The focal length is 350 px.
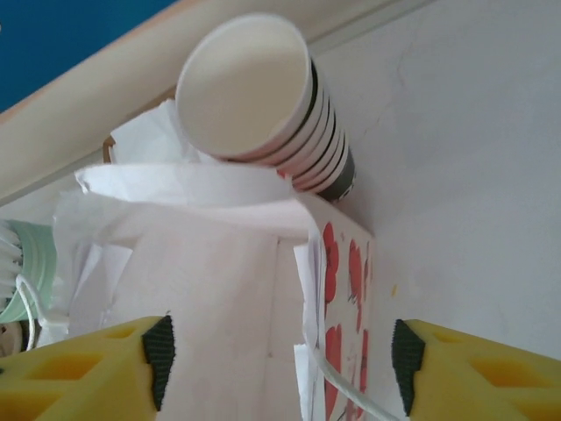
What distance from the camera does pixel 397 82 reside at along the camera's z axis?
1.236ft

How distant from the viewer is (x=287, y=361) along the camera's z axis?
0.37 meters

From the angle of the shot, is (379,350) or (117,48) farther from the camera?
(117,48)

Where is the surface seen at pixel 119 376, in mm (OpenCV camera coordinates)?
(-30, 32, 65)

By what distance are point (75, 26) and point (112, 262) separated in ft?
0.97

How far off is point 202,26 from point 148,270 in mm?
295

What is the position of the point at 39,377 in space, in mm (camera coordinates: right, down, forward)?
(-44, 31, 63)

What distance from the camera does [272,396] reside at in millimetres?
367

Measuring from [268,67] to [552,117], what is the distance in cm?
27.7

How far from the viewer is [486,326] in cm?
30.4

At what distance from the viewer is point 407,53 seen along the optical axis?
1.241 feet

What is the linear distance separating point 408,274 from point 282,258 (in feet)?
0.44

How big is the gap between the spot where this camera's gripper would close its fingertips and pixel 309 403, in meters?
0.06

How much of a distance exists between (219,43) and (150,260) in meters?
0.14

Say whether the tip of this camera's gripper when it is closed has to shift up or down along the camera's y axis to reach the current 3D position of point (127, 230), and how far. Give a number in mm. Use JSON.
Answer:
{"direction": "up", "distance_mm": 22}

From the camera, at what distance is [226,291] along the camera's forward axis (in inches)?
12.28

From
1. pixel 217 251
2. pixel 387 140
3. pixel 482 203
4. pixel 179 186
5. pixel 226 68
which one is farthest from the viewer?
pixel 387 140

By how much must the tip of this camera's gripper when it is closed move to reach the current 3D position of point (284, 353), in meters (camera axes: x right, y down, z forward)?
(0.005, 0.120, 0.277)

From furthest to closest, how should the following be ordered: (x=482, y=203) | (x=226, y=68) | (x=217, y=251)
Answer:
(x=482, y=203) → (x=217, y=251) → (x=226, y=68)

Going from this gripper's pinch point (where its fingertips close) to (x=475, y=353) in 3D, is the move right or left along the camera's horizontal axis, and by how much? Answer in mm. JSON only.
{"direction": "right", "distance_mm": 39}

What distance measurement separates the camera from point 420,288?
0.33 meters

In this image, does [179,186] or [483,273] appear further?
[483,273]

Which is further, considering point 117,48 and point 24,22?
point 117,48

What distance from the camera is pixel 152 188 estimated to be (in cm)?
15.4

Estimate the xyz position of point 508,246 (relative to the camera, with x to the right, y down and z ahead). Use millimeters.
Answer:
(208, 32, 309)

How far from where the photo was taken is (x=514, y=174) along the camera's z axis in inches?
12.49
